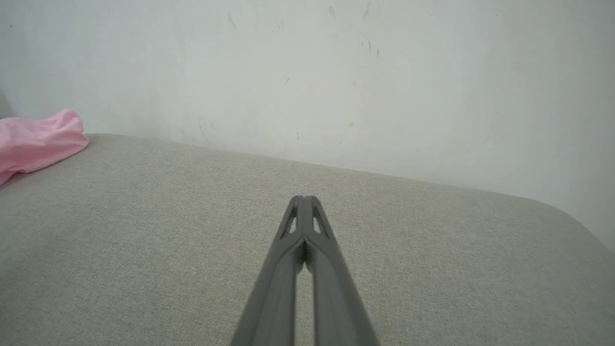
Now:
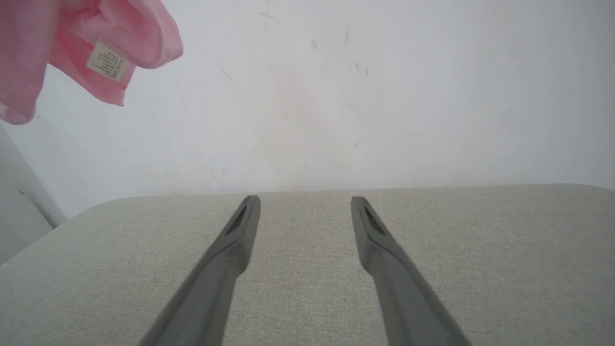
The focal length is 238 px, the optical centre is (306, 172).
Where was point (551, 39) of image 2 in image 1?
[556, 63]
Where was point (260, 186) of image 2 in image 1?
[248, 146]
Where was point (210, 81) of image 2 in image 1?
[213, 26]
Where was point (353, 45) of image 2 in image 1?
[371, 22]
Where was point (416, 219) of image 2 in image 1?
[394, 207]
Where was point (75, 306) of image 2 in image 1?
[52, 237]
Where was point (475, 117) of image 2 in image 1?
[467, 122]
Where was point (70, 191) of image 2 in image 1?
[40, 114]
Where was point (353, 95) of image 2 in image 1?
[359, 74]
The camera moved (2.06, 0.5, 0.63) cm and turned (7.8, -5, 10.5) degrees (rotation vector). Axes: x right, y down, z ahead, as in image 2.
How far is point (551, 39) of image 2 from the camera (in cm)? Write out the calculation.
Match in image 1: (556, 63)
Lens distortion: too large to triangulate
Depth by eye ≈ 38.2 cm
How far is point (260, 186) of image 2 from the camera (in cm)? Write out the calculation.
Match in image 1: (248, 146)
Lens distortion: small
With the camera's turn undone = (248, 146) rotated by (-7.8, 5, -10.5) degrees = (269, 187)
Shift in x = 269 - 260 = 9 px, too small to triangulate
Depth by eye ≈ 64.3 cm
